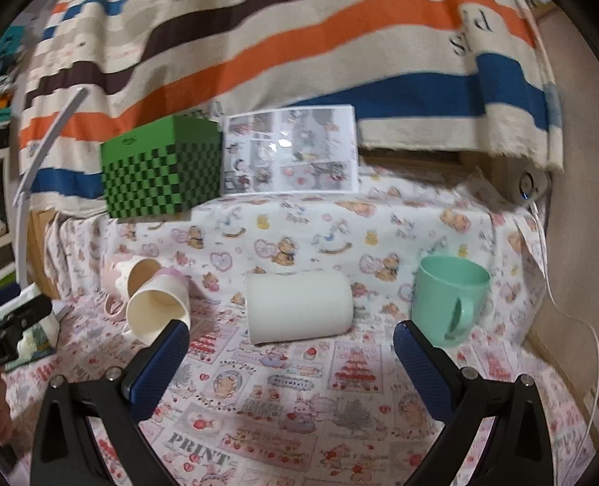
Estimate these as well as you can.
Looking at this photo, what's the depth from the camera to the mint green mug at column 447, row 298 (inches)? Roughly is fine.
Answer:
Close to 8 inches.
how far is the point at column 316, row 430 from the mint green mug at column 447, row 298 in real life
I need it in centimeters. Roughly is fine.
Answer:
Roughly 17 centimeters.
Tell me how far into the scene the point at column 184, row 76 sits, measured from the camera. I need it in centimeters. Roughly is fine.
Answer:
About 31 centimeters.
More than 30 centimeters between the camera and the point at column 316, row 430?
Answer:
No
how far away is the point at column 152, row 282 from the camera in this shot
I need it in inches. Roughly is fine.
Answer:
Looks like 9 inches.
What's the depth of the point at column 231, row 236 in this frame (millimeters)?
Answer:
I'd estimate 310 millimeters.
